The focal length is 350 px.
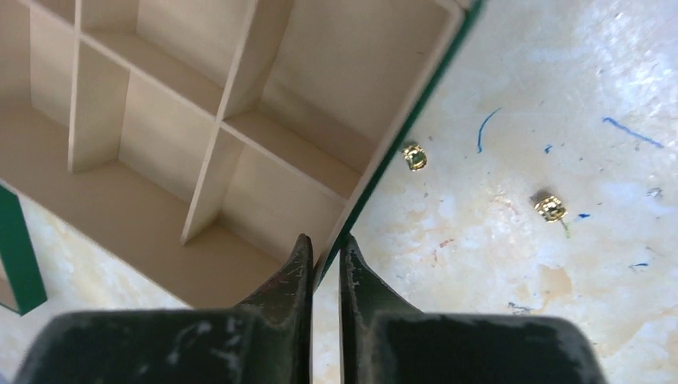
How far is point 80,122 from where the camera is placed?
179 mm

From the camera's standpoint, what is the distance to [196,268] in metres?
0.181

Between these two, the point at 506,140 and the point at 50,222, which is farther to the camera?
the point at 50,222

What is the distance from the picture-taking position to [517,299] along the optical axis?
0.180 metres

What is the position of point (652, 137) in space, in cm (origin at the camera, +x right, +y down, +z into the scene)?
(12.3, -2.2, 13.4)

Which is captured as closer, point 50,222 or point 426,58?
point 426,58

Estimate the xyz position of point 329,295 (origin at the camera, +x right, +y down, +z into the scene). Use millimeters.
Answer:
(-4, 38, 130)

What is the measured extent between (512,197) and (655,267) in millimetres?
68

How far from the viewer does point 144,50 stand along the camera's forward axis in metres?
0.171

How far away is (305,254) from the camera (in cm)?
11.5

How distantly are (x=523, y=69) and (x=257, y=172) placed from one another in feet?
0.444

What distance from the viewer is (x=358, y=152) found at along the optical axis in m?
0.170

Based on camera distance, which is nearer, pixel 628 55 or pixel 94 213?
pixel 628 55

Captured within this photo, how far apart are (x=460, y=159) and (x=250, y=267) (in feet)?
0.411

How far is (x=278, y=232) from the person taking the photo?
198mm

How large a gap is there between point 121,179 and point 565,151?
0.231 metres

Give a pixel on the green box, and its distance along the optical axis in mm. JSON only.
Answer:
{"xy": [265, 200], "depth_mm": 193}

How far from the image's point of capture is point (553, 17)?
12.9 cm
